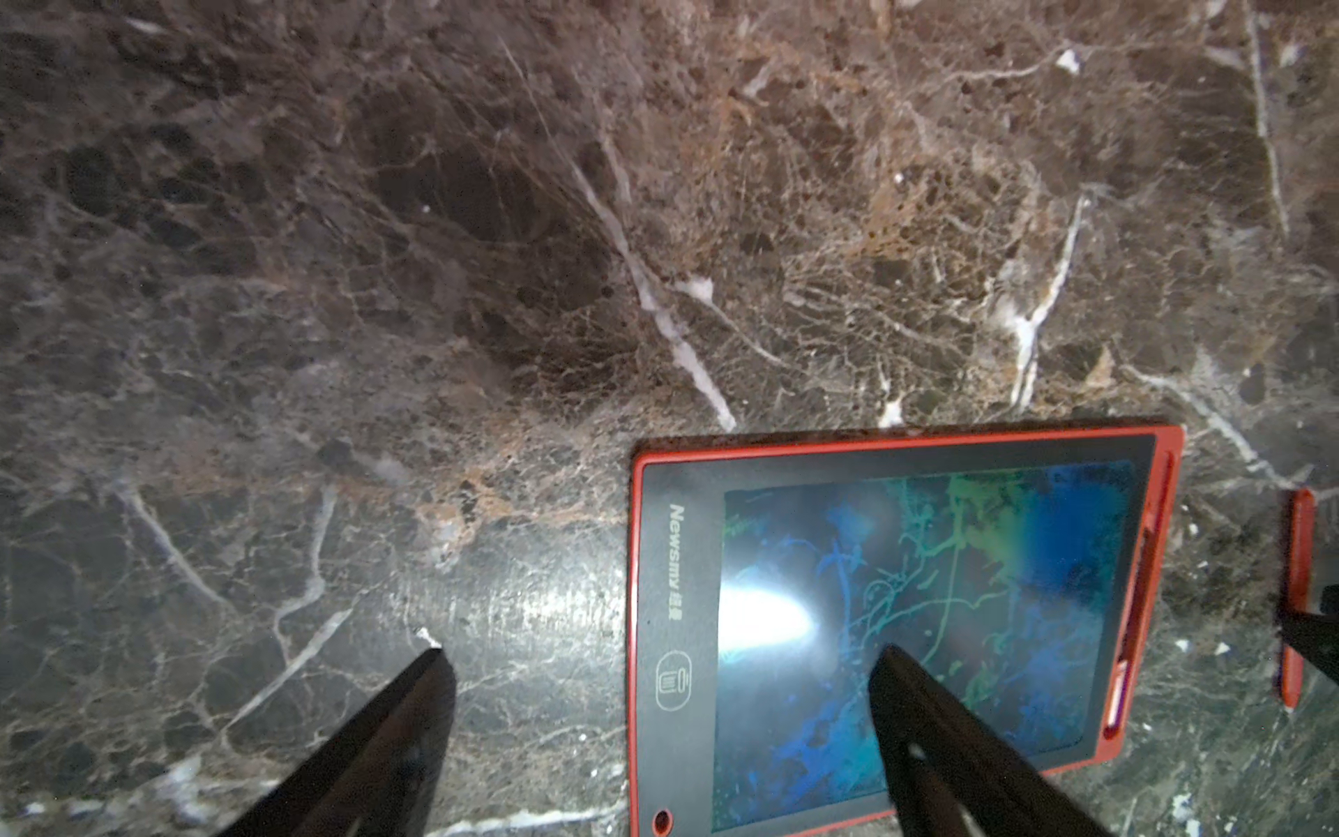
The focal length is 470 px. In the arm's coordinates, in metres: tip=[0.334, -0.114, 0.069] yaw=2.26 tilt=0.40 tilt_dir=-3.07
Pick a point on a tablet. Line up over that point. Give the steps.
Tablet: pixel (906, 617)
Spot straight below the gripper: (622, 561)
Gap right in the picture ≈ 0.102 m
Gap up in the picture ≈ -0.031 m
Picture right, in the arm's axes = (cos(yaw), sin(yaw)) = (cos(2.26), sin(2.26)) = (-0.636, 0.772)
Picture up, in the arm's axes = (-sin(yaw), cos(yaw)) = (-0.772, -0.636)
Move = gap right × picture right + gap up × picture up = 0.102 × (-0.636, 0.772) + (-0.031) × (-0.772, -0.636) = (-0.041, 0.098) m
Goal = tip + move = (0.334, -0.114) + (-0.041, 0.098) = (0.293, -0.016) m
Distance to move = √((-0.041)² + 0.098²) = 0.106 m
Lined up before moving (within 0.02 m)? 0.106 ≥ 0.02, so no
